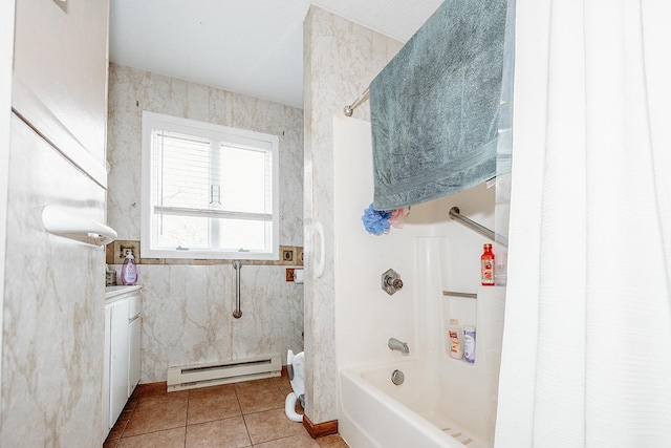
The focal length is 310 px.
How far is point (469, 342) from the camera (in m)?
1.626
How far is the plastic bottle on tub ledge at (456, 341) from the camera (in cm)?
169.4
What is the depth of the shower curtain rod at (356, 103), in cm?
176.5
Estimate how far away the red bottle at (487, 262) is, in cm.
153.0
